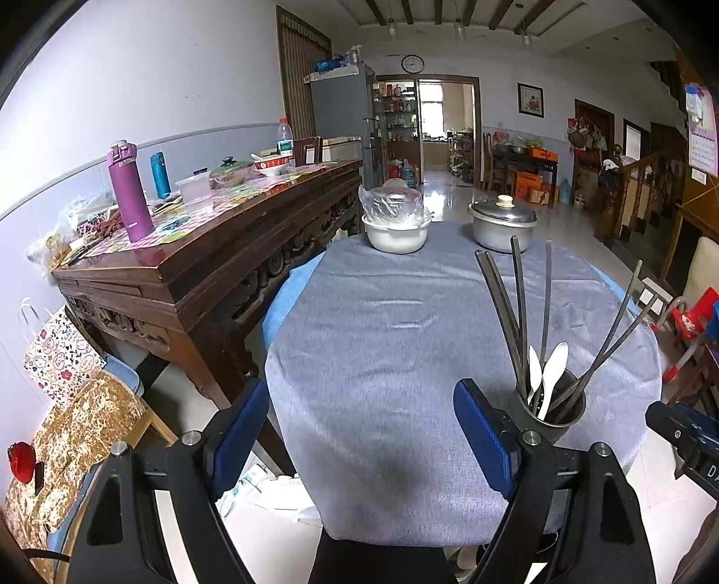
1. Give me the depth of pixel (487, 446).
7.9 centimeters.
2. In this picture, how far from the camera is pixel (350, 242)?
76.2 centimeters.
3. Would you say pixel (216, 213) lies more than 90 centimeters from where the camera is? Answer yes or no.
No.
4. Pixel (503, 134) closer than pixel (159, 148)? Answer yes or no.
No.
